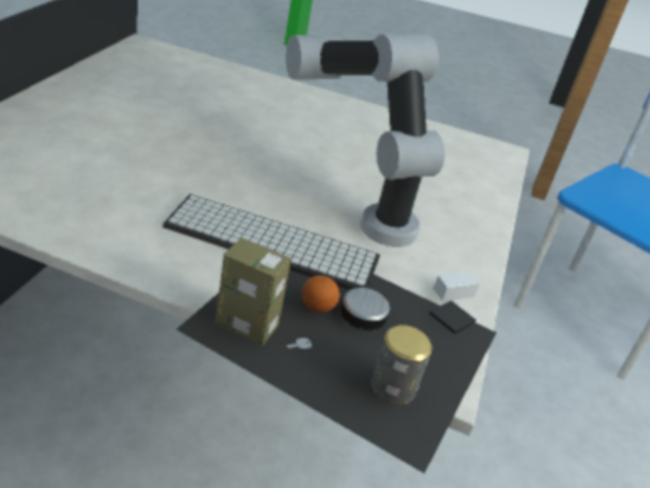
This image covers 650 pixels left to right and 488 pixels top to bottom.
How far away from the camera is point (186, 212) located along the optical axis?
1.442 meters

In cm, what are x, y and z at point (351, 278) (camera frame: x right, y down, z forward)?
(5.0, 6.6, 136.4)

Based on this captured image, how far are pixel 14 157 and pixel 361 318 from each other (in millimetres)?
872

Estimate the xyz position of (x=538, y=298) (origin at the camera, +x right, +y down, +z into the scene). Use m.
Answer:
(0.748, 0.190, 2.544)

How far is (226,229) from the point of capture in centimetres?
141.6

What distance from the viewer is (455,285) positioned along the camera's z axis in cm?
137.5

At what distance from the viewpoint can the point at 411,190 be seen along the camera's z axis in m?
1.451

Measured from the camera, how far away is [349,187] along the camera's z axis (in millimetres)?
1669

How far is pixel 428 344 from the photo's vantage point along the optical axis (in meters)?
1.117

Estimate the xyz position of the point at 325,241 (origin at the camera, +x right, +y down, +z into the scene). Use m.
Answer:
(0.002, -0.006, 1.446)

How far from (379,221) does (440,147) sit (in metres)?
0.209

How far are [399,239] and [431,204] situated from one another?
224 millimetres

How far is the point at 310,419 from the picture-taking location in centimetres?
191.9

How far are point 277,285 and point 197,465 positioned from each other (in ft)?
2.633

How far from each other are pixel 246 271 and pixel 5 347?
1.118 meters

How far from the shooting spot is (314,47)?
1465mm

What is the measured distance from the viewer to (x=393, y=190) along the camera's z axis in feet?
4.768
